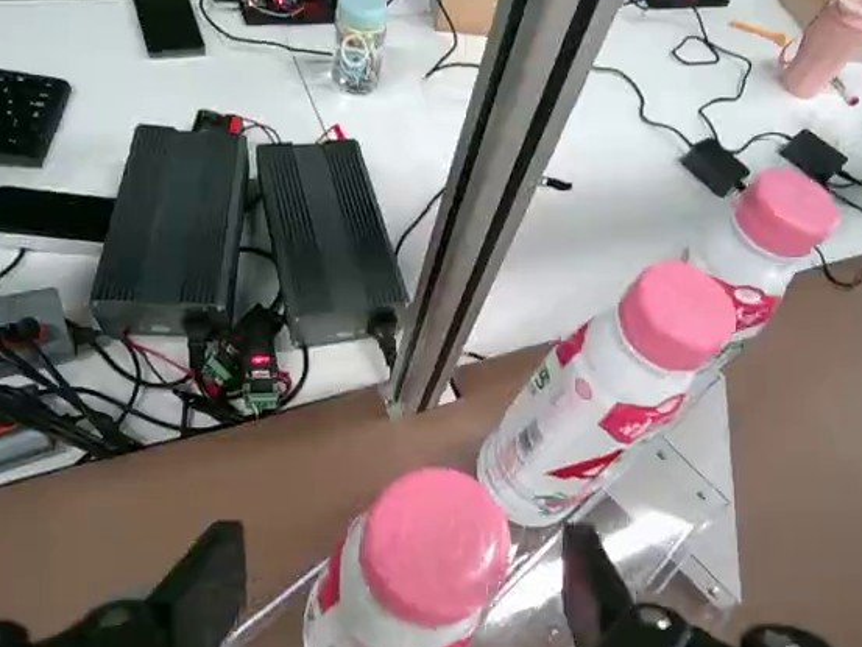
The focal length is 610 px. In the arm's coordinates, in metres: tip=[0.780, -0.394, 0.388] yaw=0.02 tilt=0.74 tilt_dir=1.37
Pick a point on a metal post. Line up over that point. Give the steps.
Metal post: at (483, 192)
Where the gripper would land: (407, 536)
Error right in the picture ~ 0.049 m
Error up in the picture ~ 0.225 m
Picture right, in the arm's axes = (cos(yaw), sin(yaw)) = (cos(0.02), sin(0.02)) = (1.000, 0.020)
Picture up, in the arm's axes = (-sin(yaw), cos(yaw)) = (-0.020, 1.000)
Move = error right * picture right + error up * picture up = 0.049 * (1.000, 0.020) + 0.225 * (-0.020, 1.000) = (0.044, 0.226) m
Goal = tip + move = (0.780, -0.394) + (0.044, 0.226) = (0.824, -0.168) m
Length of the move = sqrt(0.044**2 + 0.226**2) = 0.230 m
Lined up before the move (within 0.02 m)? 0.230 >= 0.02, so no
